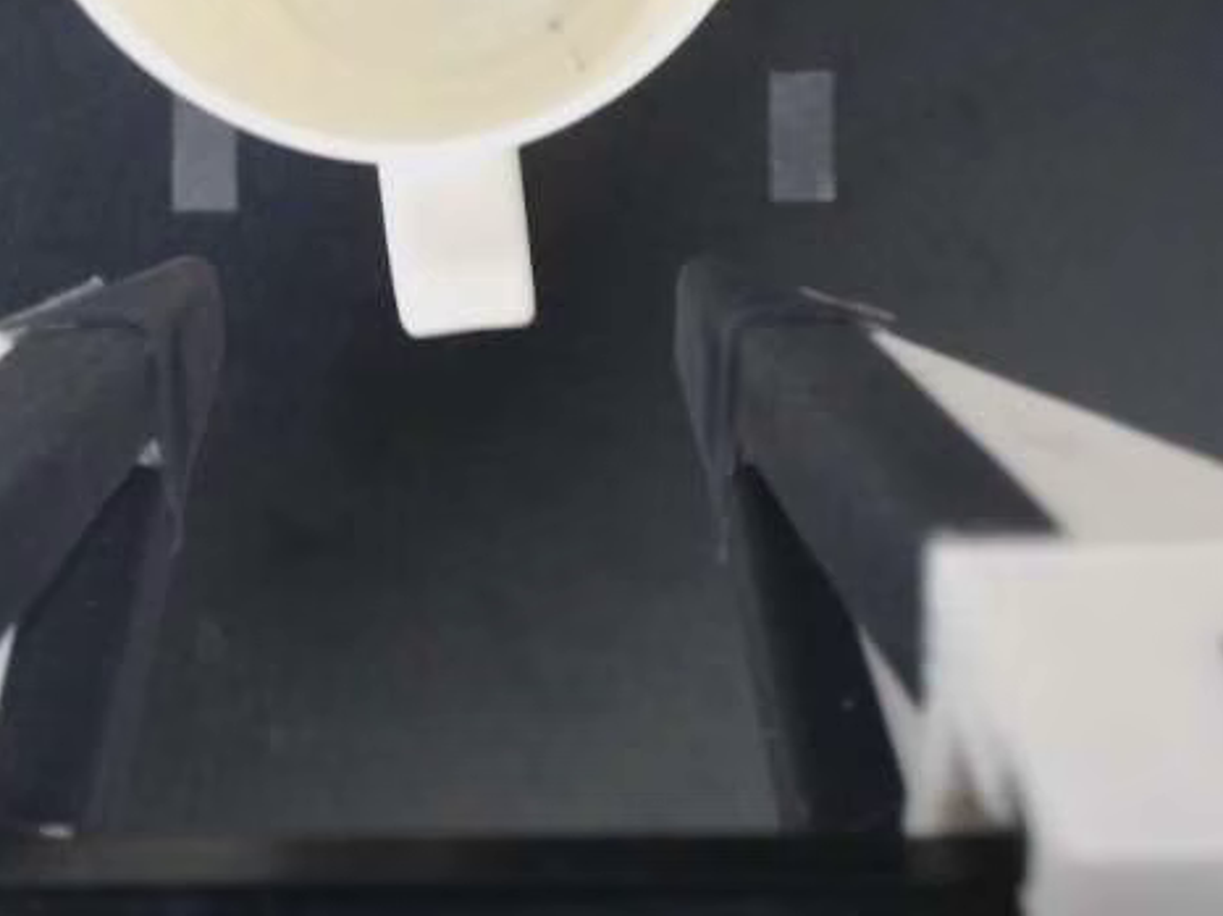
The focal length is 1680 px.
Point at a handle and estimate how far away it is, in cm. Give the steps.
Position in the image: (460, 248)
Opposite edges: (386, 251), (529, 234)
Span in the image = sqrt((529 - 386)**2 + (251 - 234)**2) = 144 px
Physical span ~ 1.5 cm
Distance from the camera = focal length * physical span / span in the image = 1680 * 1.5 / 144 = 17.5 cm
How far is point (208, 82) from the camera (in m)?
0.165
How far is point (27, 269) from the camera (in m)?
0.256
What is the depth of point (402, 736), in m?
0.260
